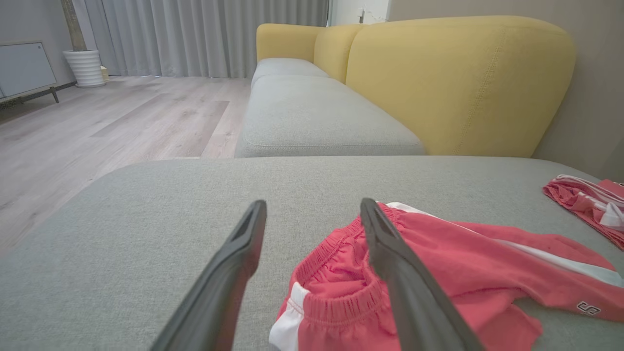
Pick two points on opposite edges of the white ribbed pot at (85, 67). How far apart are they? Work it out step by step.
Real size ≈ 28.2 cm
Edge pixels: (72, 70), (100, 64)
Size in the image = √((100 − 72)² + (70 − 64)²) = 29 px
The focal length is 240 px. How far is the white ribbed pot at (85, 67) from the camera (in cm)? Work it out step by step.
Distance from the camera = focal length × real size ÷ size in the image = 240 × 28.2 ÷ 29 = 233.4 cm
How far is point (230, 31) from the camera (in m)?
3.17
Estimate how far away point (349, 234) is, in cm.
26.1
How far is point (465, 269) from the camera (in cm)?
21.2
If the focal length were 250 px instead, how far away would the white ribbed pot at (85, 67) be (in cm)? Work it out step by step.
Distance from the camera = focal length × real size ÷ size in the image = 250 × 28.2 ÷ 29 = 243.1 cm
